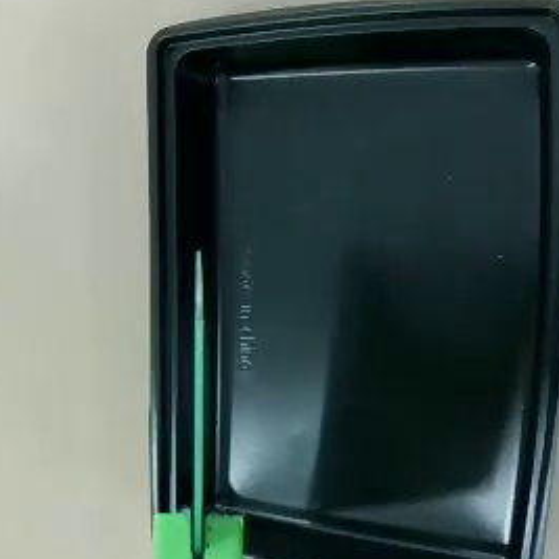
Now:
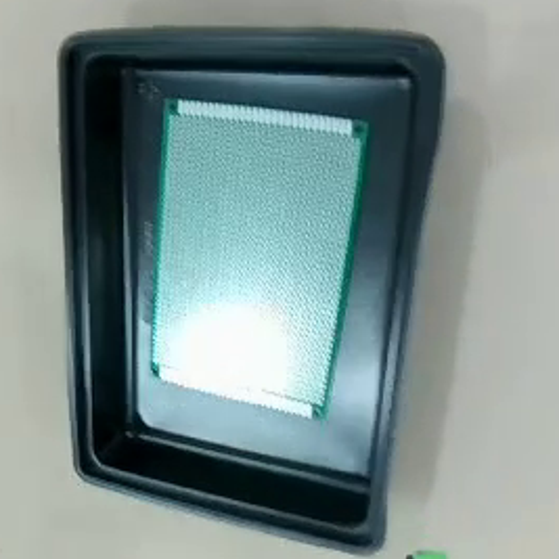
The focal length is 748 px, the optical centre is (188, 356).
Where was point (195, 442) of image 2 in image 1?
[298, 513]
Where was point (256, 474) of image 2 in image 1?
[372, 546]
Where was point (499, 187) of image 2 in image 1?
out of view
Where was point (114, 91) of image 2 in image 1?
[206, 100]
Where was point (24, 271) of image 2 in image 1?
[99, 317]
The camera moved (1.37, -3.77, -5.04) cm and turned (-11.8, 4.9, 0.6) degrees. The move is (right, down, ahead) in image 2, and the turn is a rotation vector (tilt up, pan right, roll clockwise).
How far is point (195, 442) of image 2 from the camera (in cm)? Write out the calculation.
Match in image 1: (298, 513)
Lens distortion: small
With the camera's turn undone = (298, 513) rotated by (11.8, -4.9, -0.6) degrees = (232, 355)
Shift in y = 355 − 442 = -87 px
Pixels from centre = 355 − 356 = -1 px
Depth = (focal length × move down − pixels from centre × move ahead) ÷ shift = (748 × (-3.77) − (-1) × (-5.04)) ÷ (-87) = (-2819.96 − 5.04) ÷ (-87) = -2825 ÷ (-87) = 32.5 cm
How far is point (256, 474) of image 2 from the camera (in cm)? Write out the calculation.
Match in image 1: (372, 546)
Lens distortion: too large to triangulate
Depth ≈ 31.6 cm
